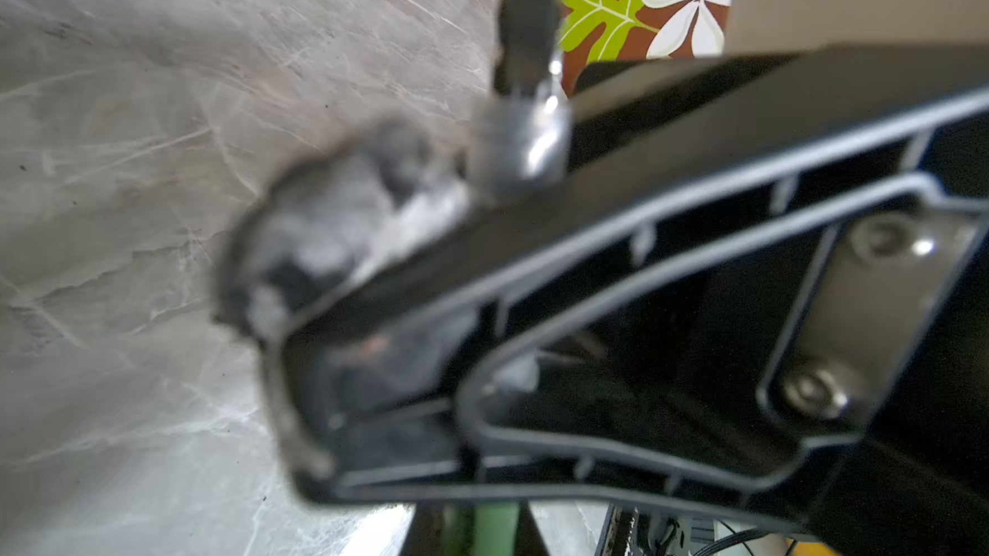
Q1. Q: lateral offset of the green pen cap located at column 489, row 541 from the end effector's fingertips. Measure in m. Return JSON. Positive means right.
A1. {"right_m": 0.004}

